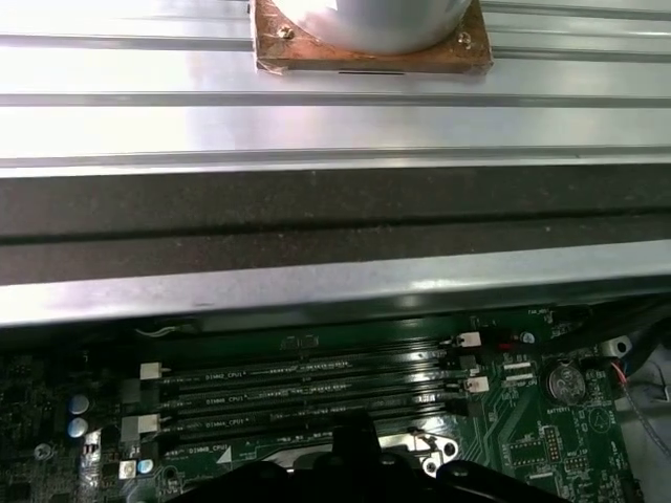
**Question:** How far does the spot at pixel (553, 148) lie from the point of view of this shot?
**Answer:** 28.3 cm

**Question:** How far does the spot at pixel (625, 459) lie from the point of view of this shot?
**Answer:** 20.9 cm

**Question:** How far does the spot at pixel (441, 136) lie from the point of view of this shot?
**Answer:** 27.0 cm

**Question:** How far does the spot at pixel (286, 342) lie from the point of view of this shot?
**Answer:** 19.7 cm

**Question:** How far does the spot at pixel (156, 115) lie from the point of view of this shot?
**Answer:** 24.0 cm

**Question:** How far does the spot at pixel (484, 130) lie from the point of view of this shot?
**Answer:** 27.6 cm

